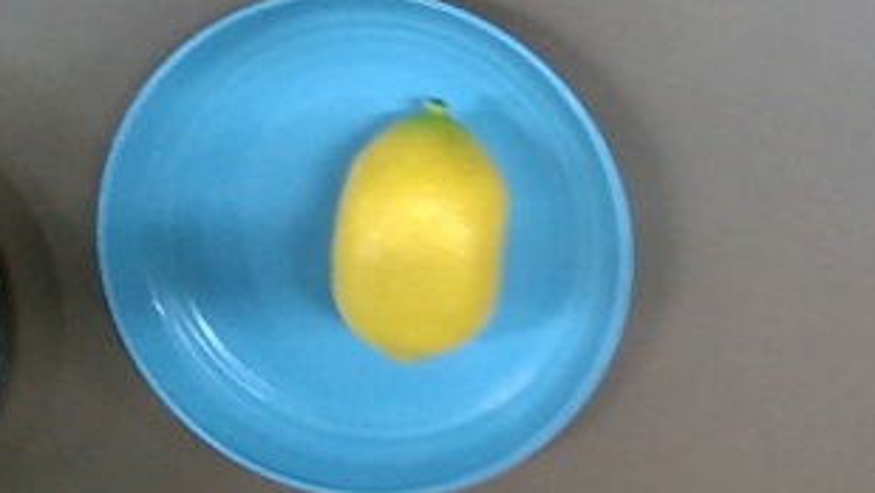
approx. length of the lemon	9.2 centimetres
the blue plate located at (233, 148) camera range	41.4 centimetres
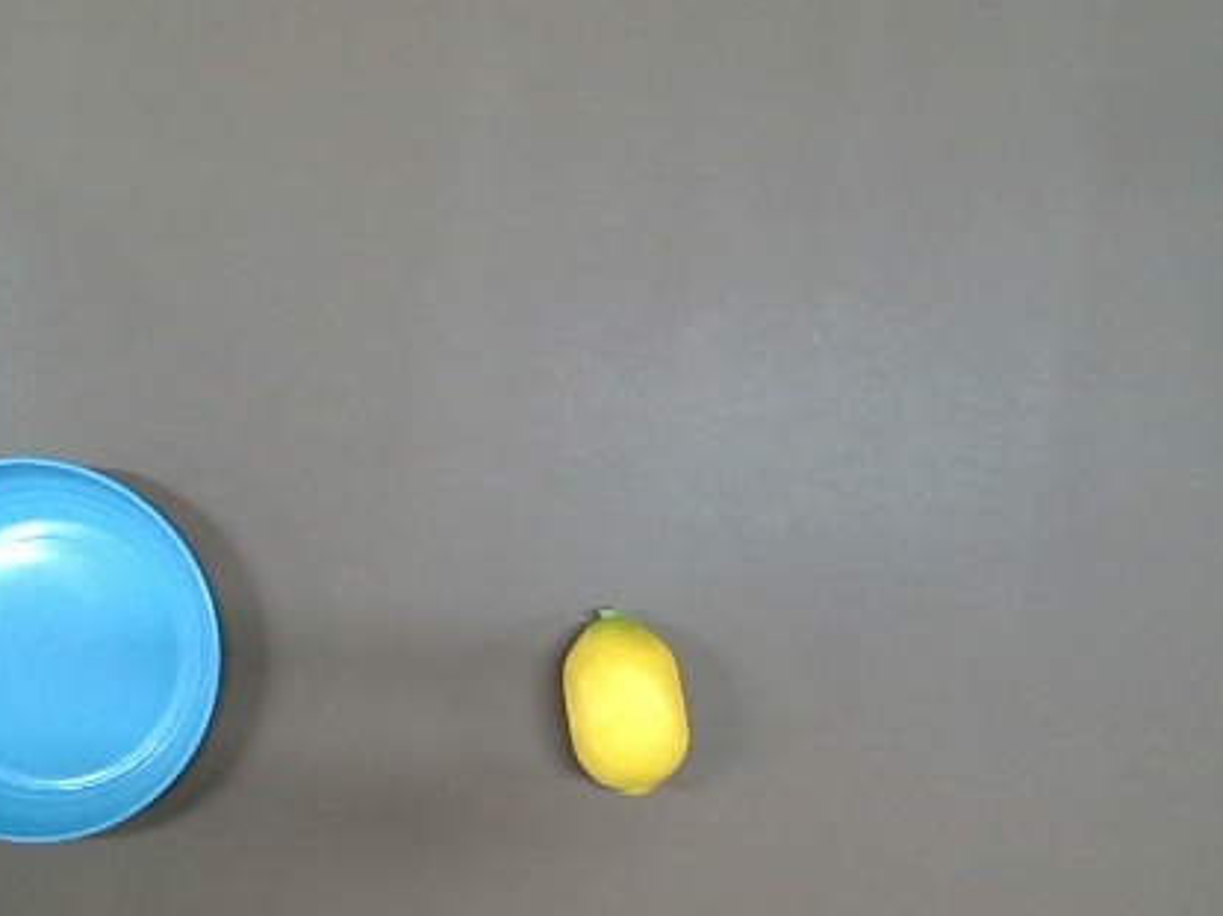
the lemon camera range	54.0 centimetres
